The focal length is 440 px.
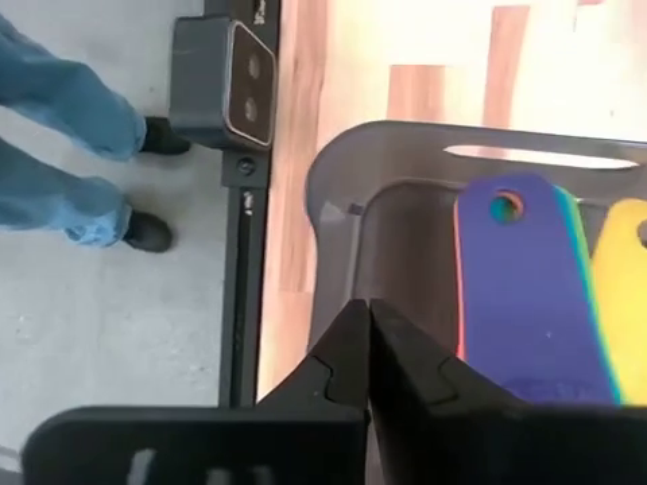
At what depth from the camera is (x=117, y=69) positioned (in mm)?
1152

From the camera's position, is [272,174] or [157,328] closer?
[272,174]

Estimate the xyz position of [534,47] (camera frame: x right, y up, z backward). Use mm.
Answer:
(92, 85, -191)

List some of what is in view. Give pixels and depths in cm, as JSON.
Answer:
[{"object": "grey basket", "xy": [345, 170], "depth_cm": 14.9}]

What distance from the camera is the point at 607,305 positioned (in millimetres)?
133

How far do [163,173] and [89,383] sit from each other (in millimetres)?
615

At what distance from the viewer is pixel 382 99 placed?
0.675 ft

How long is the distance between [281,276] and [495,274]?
0.374ft

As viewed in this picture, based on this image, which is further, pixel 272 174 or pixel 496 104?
pixel 272 174

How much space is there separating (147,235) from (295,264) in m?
0.979

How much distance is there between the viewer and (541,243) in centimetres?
13.1

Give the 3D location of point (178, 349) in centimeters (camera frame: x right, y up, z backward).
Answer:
(-37.7, -27.9, -113.2)

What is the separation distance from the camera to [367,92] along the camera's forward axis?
0.679ft

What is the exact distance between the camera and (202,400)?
1.120 metres

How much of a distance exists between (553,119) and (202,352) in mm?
1069

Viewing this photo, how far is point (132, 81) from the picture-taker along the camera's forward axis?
114.4cm

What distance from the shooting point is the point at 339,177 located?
0.148 meters

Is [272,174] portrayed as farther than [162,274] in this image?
No
